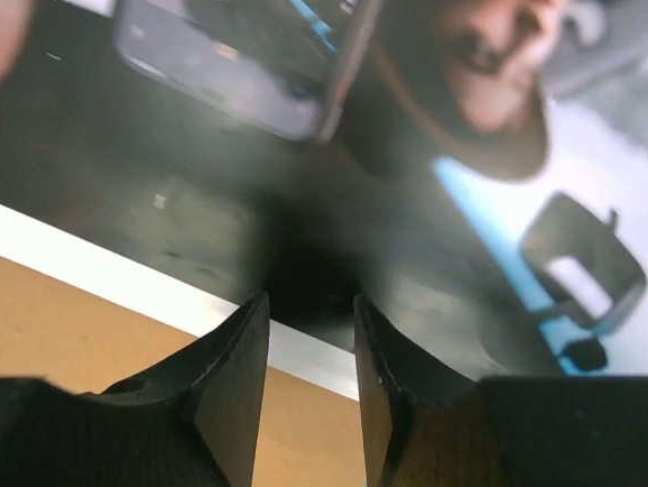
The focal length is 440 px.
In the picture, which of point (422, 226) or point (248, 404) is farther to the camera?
point (422, 226)

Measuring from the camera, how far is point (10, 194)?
0.468 feet

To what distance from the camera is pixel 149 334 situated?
160 mm

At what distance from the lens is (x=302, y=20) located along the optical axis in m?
0.129

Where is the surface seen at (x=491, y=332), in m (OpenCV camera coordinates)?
(0.062, 0.033, 0.162)

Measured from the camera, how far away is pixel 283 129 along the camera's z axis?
0.138 metres

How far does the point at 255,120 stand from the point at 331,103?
0.079 feet

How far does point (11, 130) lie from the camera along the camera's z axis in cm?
13.7

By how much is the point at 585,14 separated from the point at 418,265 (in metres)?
0.092

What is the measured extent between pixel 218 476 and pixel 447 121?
0.116 meters

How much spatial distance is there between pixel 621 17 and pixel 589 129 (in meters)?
0.033

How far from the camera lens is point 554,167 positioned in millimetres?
143

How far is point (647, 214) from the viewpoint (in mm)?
149

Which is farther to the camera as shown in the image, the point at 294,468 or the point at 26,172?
the point at 294,468

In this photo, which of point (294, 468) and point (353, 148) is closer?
point (353, 148)

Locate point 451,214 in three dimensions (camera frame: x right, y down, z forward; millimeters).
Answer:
(43, -10, 147)

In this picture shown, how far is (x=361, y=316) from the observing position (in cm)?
12.2

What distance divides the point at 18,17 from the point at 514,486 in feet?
0.533

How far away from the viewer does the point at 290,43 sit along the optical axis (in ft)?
0.432

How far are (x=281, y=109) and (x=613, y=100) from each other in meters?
0.106

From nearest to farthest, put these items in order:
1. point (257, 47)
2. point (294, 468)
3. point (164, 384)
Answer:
point (164, 384)
point (257, 47)
point (294, 468)

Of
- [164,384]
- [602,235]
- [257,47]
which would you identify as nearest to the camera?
[164,384]

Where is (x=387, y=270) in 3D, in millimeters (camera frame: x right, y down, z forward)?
(22, 10, 153)
